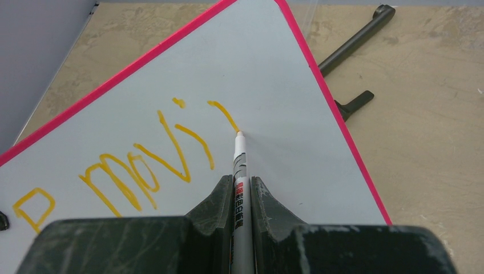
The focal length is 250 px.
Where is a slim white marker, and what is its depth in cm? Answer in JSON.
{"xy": [241, 214], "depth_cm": 8.6}
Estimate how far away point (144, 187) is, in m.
0.186
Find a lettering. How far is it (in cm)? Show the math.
Location: (19, 211)
Endpoints: (22, 197), (47, 216)
Size in pixels = √((47 - 22)² + (216 - 197)²) = 31 px
Real size ≈ 2.1 cm
Distance = focal length · real size / size in pixels = 250 · 2.1 / 31 = 16.9 cm
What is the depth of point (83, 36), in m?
0.620
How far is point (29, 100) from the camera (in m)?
0.609
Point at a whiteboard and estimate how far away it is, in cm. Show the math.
Location: (234, 61)
Endpoints: (8, 150), (336, 107)
Size in pixels = √((336 - 8)² + (150 - 107)²) = 331 px
Real size ≈ 22.9 cm
Distance = focal length · real size / size in pixels = 250 · 22.9 / 331 = 17.3 cm
